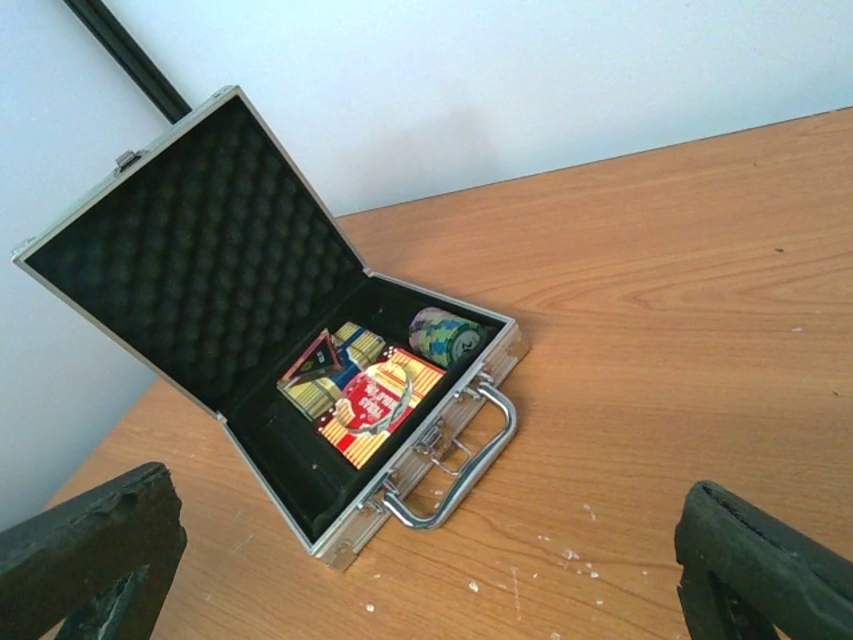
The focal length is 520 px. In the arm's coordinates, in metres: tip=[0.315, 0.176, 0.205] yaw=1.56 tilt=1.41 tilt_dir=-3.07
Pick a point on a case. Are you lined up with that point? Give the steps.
Case: pixel (203, 256)
Where the gripper would land, going straight down: below the picture
Error right in the picture ≈ -0.226 m
Error up in the picture ≈ 0.304 m
Picture right, in the arm's axes = (cos(yaw), sin(yaw)) = (cos(1.56), sin(1.56)) = (0.011, 1.000)
Picture up, in the arm's axes = (-sin(yaw), cos(yaw)) = (-1.000, 0.011)
Move = error right × picture right + error up × picture up = -0.226 × (0.011, 1.000) + 0.304 × (-1.000, 0.011) = (-0.306, -0.223) m
Goal = tip + move = (0.315, 0.176) + (-0.306, -0.223) = (0.009, -0.047) m
Distance to move = √((-0.306)² + (-0.223)²) = 0.379 m
Lined up (within 0.02 m)? 0.379 ≥ 0.02, so no
